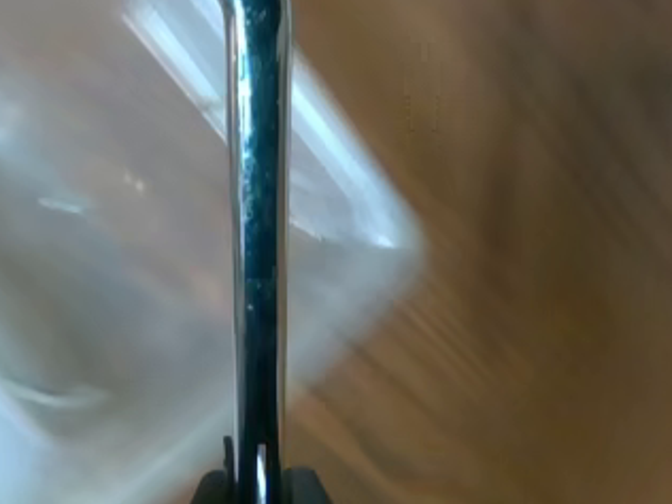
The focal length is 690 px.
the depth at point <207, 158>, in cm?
32 cm.
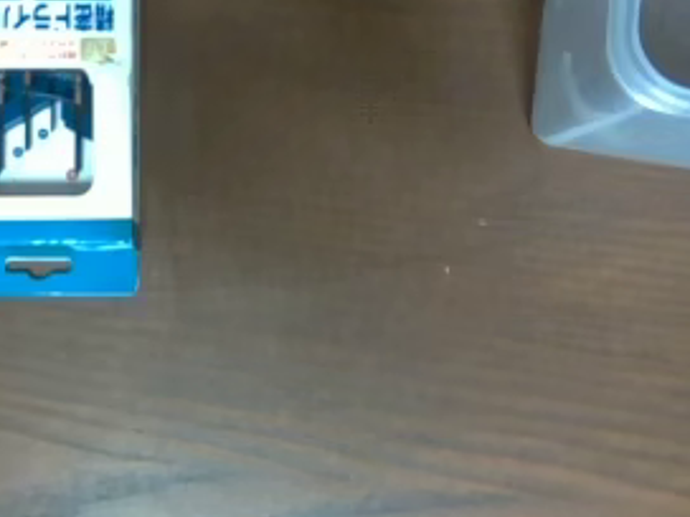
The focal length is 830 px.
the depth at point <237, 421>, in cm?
30 cm.
